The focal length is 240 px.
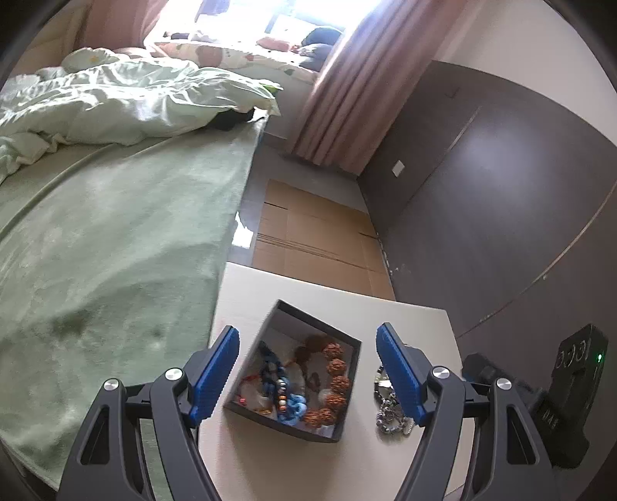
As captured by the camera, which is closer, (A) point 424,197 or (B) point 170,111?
(B) point 170,111

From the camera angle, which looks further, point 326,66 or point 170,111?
point 326,66

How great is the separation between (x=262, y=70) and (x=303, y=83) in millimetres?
287

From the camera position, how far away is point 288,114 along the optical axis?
1394 millimetres

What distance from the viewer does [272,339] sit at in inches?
10.04

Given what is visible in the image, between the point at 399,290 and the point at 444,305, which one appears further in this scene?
the point at 399,290

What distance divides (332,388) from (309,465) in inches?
3.98

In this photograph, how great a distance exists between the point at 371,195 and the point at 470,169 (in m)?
0.802

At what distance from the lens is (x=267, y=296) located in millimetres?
303

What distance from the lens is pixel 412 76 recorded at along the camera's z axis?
1079mm

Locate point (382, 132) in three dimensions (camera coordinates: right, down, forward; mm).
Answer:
(518, -919, 1410)

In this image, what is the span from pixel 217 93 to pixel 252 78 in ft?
3.286

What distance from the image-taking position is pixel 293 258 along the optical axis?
997mm

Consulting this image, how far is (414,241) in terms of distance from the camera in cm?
106.0

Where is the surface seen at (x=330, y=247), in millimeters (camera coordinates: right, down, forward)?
(108, -80, 1140)

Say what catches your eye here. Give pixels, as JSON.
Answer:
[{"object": "dark wall", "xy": [501, 162]}, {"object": "window", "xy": [269, 19]}]

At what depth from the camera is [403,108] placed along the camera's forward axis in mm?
1281

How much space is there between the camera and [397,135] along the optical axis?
52.22 inches
